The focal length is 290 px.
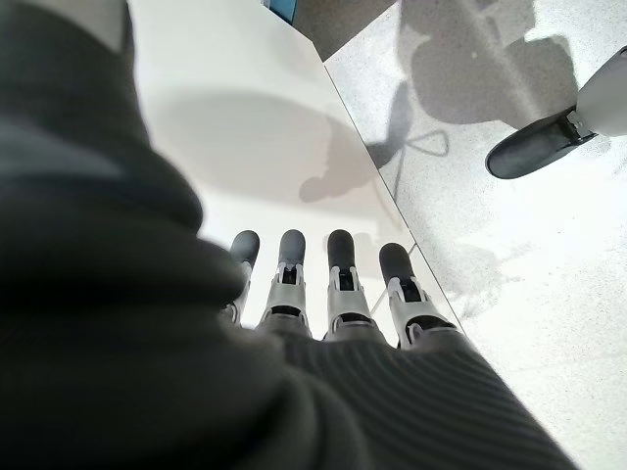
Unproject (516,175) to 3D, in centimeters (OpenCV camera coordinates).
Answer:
(34.7, -9.3, 43.8)

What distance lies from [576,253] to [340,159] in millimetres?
388

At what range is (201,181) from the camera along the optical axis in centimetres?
18.5

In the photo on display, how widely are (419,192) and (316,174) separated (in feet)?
0.954

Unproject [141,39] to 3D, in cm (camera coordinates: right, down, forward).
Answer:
(-10.1, -13.6, 19.8)

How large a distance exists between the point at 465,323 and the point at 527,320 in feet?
0.295

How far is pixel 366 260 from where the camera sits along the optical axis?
31.0cm

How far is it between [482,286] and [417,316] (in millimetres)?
499

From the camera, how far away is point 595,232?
410 mm

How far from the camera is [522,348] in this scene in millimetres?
482

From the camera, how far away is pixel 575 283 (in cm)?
43.2

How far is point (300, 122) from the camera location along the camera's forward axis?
32.8 cm

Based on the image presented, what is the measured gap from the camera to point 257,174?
230mm

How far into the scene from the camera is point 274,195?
0.236 m

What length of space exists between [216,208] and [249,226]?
0.027 m

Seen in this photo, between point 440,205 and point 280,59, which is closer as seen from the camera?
point 280,59

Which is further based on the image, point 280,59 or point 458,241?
point 458,241

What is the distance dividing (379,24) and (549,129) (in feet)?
1.019

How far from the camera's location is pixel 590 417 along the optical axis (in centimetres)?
44.7

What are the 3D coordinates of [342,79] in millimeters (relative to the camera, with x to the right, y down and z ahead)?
(100, -292, 537)
